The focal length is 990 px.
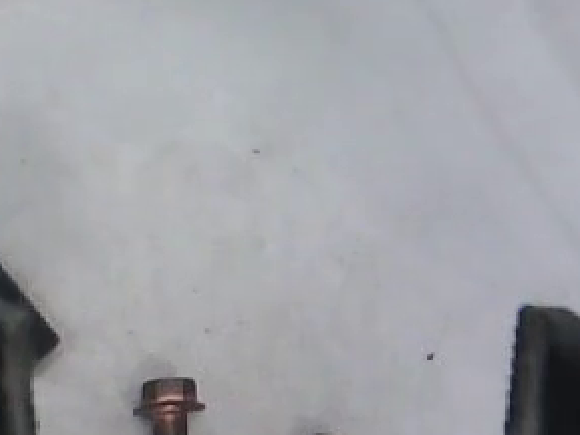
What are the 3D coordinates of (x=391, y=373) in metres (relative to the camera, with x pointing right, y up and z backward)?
(0.034, -0.052, -0.343)

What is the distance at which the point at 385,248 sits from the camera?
1.175 ft

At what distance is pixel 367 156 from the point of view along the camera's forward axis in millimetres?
367

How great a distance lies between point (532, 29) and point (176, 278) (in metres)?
0.217

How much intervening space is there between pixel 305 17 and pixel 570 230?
13.9 centimetres

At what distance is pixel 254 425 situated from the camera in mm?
310

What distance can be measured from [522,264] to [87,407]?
0.599 feet

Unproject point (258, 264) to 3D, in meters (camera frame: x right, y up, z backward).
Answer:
(-0.010, -0.015, -0.329)

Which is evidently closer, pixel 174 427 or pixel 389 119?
pixel 174 427

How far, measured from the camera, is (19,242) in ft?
0.947

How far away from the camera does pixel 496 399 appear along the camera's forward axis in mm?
362

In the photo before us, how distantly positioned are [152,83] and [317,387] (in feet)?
0.370

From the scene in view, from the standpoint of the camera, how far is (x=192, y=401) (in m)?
0.287

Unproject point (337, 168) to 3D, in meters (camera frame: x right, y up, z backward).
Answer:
(0.017, 0.018, -0.358)

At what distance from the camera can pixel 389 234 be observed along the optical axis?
0.361 m

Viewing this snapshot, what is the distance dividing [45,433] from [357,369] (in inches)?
4.21

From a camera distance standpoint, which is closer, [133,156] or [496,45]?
[133,156]

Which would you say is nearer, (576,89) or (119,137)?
(119,137)

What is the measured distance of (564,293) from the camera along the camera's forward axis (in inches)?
15.58

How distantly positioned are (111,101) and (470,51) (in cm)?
16.7

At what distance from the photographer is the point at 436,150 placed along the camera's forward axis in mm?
386
